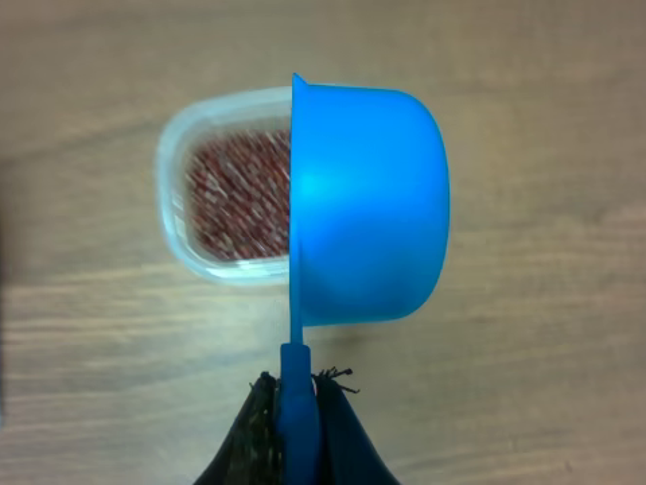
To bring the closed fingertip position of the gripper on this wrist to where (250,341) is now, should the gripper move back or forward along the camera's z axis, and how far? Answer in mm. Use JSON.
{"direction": "forward", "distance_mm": 239}

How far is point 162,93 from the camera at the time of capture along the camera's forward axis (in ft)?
1.147

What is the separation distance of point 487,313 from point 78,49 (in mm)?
393

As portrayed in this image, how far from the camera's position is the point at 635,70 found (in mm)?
369

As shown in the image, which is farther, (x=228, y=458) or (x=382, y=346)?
(x=382, y=346)

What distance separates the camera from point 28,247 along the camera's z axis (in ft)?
1.090

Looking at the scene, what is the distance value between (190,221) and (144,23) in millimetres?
190

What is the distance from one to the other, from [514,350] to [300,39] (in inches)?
11.92

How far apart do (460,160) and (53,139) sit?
1.078 feet

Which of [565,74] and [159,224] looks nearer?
[159,224]

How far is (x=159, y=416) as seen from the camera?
1.065ft

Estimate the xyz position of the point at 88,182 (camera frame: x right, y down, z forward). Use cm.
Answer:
(-18.6, -4.7, 34.0)

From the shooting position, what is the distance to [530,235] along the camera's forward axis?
0.351 metres

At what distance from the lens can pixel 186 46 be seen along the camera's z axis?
0.355 metres

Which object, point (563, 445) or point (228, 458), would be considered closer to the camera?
point (228, 458)

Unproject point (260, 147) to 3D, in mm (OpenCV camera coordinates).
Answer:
(-43, -65, 299)

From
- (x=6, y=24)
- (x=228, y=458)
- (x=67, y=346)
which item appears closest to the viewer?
(x=228, y=458)

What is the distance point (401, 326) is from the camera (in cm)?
33.9

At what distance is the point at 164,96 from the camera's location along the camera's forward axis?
0.349 metres

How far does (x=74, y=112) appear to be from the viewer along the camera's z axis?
0.345 m

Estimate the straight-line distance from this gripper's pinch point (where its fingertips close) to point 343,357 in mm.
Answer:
247

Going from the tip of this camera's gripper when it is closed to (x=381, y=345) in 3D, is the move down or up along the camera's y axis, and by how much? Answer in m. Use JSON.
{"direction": "down", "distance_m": 0.045}

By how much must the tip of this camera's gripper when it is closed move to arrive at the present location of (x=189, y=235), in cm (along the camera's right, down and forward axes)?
(-8.4, -3.9, 18.5)

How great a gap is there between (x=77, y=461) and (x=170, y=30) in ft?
1.135

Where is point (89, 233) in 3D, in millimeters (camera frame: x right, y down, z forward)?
(-183, -7, 336)

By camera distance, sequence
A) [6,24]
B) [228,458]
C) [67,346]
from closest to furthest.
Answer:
[228,458] < [67,346] < [6,24]

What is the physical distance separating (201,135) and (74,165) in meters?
0.129
